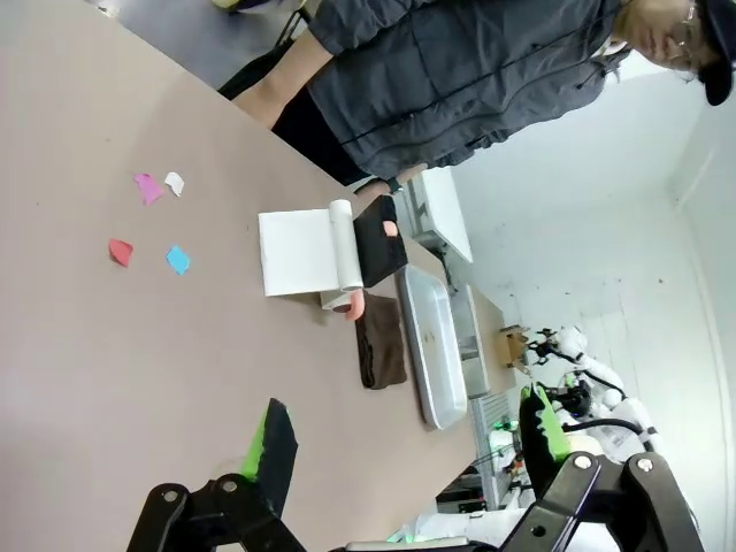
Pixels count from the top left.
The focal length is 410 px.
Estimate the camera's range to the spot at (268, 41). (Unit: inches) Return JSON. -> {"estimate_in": 79}
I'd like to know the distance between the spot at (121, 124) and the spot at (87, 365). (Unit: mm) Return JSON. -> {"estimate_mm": 215}
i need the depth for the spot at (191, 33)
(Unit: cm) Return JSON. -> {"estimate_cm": 143}
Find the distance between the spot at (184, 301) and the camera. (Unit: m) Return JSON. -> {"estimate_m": 0.34}
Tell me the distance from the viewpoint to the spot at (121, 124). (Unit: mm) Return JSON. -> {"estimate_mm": 303}
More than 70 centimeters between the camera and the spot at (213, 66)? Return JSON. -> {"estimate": true}
